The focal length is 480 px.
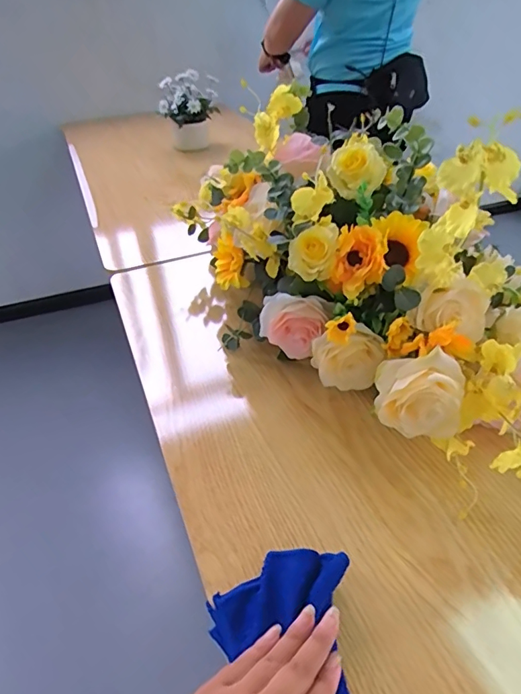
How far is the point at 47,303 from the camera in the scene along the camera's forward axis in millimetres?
2025

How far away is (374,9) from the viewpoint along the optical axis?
1282 mm

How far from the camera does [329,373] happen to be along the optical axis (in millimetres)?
516

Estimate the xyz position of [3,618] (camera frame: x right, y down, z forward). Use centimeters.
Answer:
(-69.3, 73.3, 130.5)

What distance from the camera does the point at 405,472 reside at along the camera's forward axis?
46.7 cm

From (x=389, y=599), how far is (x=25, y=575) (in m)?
1.366

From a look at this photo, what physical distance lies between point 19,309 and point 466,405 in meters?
1.991

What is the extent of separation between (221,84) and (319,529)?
131.2 centimetres

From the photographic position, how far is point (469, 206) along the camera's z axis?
37.2 centimetres

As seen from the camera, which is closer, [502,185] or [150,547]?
[502,185]

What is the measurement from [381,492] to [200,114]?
1.207 meters

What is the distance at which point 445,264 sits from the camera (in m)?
0.457

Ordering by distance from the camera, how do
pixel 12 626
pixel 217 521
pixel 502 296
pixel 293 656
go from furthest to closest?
1. pixel 12 626
2. pixel 502 296
3. pixel 217 521
4. pixel 293 656

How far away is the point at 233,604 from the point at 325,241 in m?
0.336

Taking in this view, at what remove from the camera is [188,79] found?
131.9 centimetres

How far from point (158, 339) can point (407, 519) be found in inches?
73.61

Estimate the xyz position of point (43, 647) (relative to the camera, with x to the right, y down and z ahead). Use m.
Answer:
(-0.564, 0.780, 1.255)

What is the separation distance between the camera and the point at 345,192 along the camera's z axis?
21.46 inches

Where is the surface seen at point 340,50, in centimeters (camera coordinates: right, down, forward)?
(22.5, -83.1, 135.3)

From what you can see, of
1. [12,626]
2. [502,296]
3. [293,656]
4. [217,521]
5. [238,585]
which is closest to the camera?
[293,656]

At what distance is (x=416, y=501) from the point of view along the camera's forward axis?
0.441 metres

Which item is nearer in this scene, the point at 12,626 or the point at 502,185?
the point at 502,185

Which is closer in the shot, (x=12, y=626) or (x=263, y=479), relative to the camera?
(x=263, y=479)
